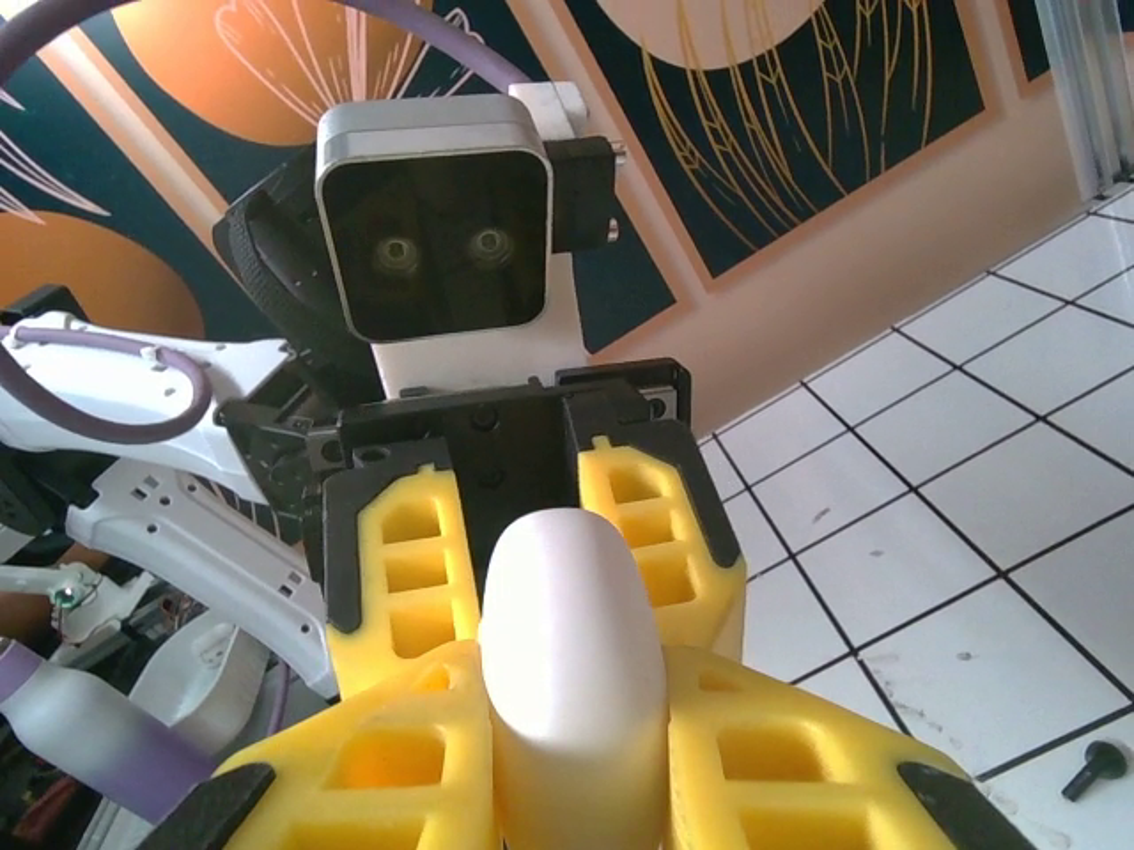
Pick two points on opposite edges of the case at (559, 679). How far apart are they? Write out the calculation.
Real size ≈ 2.0 cm
Endpoints: (484, 679), (665, 679)
Size in the image = 665 - 484 = 181 px
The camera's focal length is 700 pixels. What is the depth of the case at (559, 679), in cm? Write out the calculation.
Depth = focal length × real size / size in the image = 700 × 2.0 / 181 = 7.7 cm
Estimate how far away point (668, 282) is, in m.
0.716
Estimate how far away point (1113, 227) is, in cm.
60.9
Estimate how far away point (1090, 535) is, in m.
0.409
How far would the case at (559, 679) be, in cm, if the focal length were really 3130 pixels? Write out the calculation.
Depth = focal length × real size / size in the image = 3130 × 2.0 / 181 = 34.6 cm
